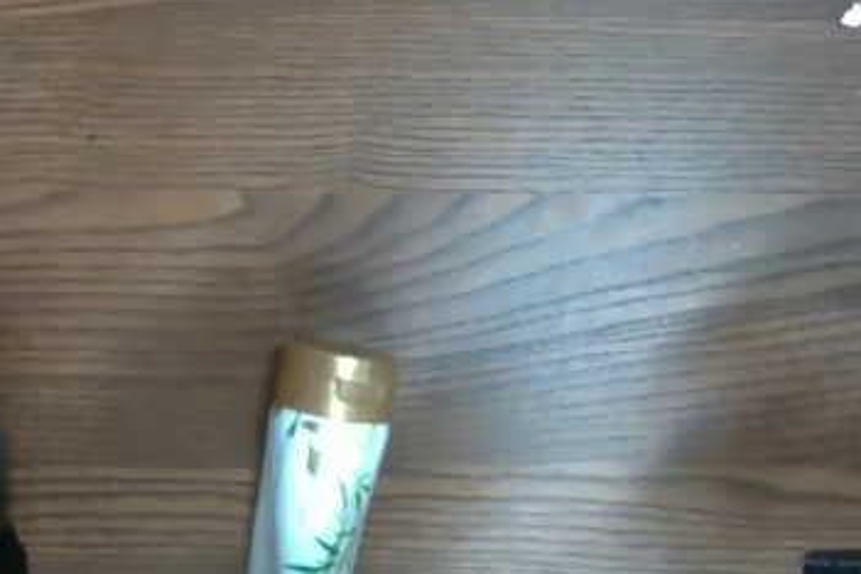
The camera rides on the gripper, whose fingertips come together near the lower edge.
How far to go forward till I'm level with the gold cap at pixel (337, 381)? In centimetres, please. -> 18.4
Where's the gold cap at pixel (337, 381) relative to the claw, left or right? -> left
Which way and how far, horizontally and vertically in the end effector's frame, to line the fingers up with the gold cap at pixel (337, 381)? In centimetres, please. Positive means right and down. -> [-3.7, 9.3]
